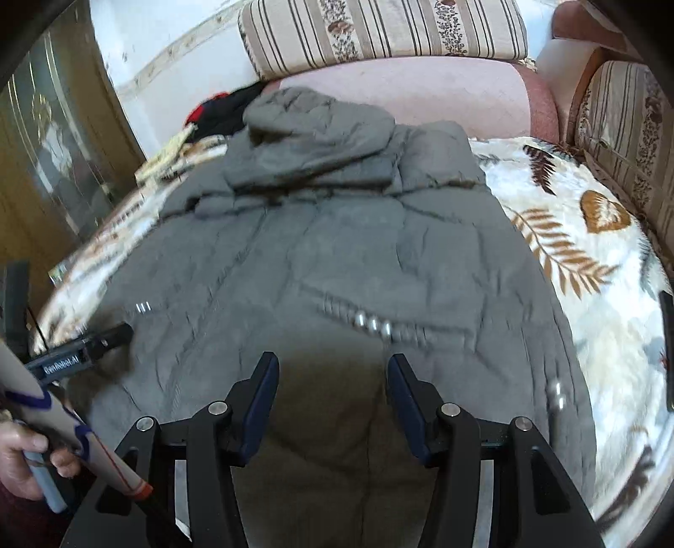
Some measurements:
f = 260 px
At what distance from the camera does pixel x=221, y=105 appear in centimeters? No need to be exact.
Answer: 67 centimetres
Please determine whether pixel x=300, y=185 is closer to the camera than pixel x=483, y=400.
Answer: no
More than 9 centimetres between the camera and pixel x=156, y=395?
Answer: yes
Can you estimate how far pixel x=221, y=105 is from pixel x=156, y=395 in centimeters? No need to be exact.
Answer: 93 centimetres
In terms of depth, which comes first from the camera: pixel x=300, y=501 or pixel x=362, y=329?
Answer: pixel x=300, y=501
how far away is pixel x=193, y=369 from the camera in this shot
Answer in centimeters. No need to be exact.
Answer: 16 centimetres
